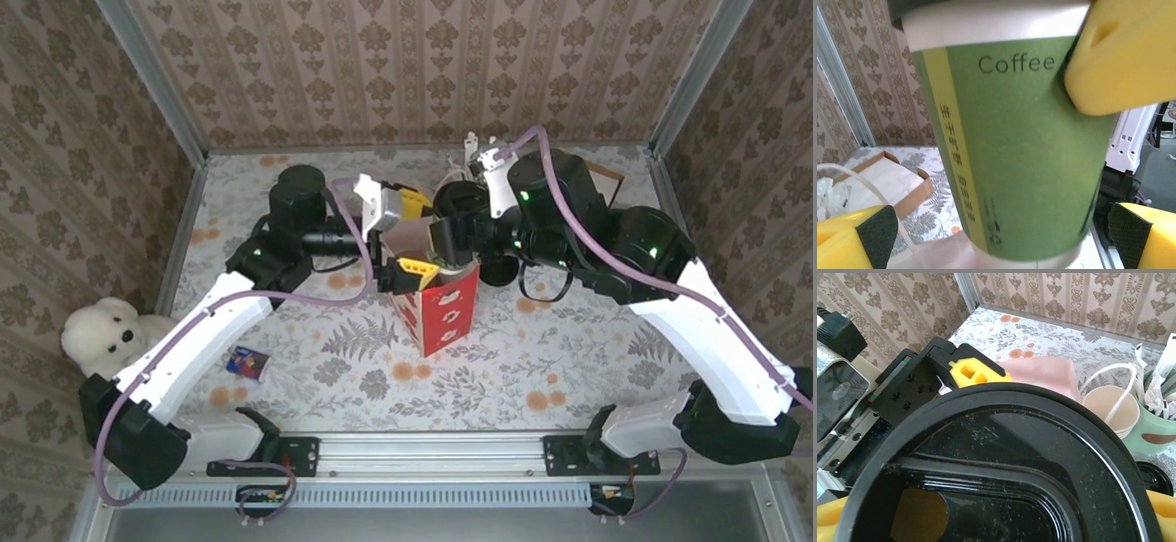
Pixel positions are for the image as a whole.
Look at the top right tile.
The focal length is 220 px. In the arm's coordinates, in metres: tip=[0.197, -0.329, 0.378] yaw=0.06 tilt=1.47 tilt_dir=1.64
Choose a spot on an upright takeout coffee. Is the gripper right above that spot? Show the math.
Upright takeout coffee: pixel (1013, 157)
Going straight down, the gripper lands at: (1002, 214)
Error right in the picture ≈ 0.006 m
Error up in the picture ≈ -0.007 m (measured parallel to the ground, though from here the point appears above the landing spot)
Picture right, in the arm's axes = (cos(yaw), sin(yaw)) = (cos(0.06), sin(0.06)) = (0.998, 0.060)
Picture up, in the arm's axes = (-sin(yaw), cos(yaw)) = (-0.060, 0.998)
Move = error right × picture right + error up × picture up = 0.006 × (0.998, 0.060) + (-0.007) × (-0.060, 0.998) = (0.006, -0.007) m
New position = tip + move = (0.197, -0.329) + (0.006, -0.007) = (0.203, -0.336) m
Distance to move = √(0.006² + (-0.007)²) = 0.009 m
Lined up (within 0.02 m)? 0.009 < 0.02, so yes
